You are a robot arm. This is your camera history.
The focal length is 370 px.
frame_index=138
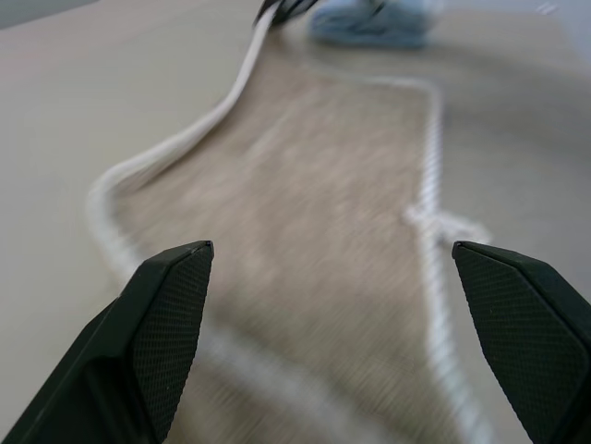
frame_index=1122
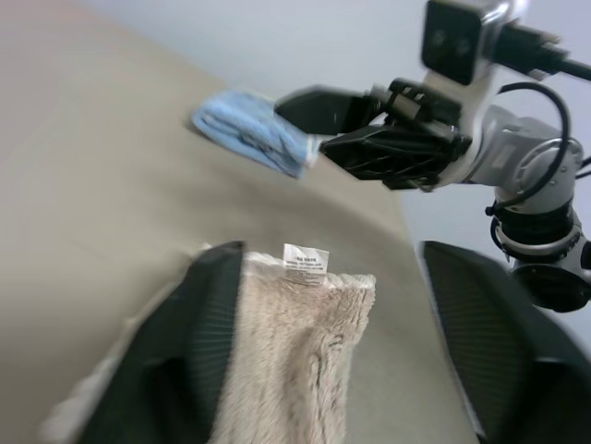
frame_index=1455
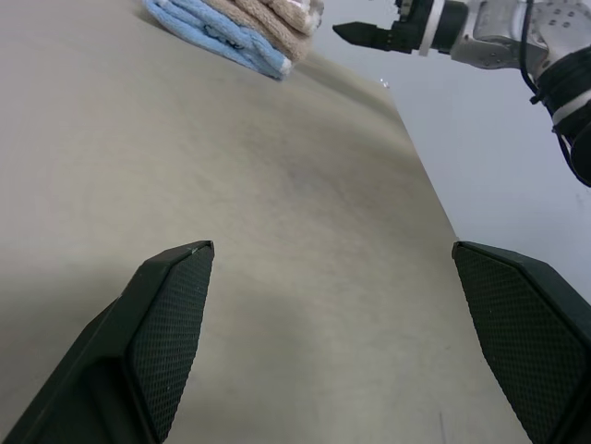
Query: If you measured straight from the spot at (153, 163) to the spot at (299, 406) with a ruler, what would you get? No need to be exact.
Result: My estimate is 14 cm.
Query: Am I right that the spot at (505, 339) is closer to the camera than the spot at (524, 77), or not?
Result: Yes.
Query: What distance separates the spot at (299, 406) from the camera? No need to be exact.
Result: About 13 cm.
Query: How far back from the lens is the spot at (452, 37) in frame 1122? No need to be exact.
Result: It's 20 cm away.
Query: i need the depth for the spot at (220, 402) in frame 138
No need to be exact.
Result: The camera is 13 cm from the spot at (220, 402) in frame 138.
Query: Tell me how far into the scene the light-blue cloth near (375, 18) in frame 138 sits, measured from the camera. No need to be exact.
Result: The light-blue cloth near (375, 18) in frame 138 sits about 40 cm away.
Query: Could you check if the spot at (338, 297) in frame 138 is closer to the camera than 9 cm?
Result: No.
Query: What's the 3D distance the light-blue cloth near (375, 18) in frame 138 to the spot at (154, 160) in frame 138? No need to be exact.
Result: Straight line: 31 cm.
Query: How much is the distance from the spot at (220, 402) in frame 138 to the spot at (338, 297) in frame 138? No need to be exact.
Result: About 6 cm.
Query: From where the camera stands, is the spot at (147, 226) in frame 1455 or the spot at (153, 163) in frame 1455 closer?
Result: The spot at (147, 226) in frame 1455 is in front.
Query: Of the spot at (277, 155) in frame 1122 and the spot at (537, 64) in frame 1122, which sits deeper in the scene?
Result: the spot at (277, 155) in frame 1122
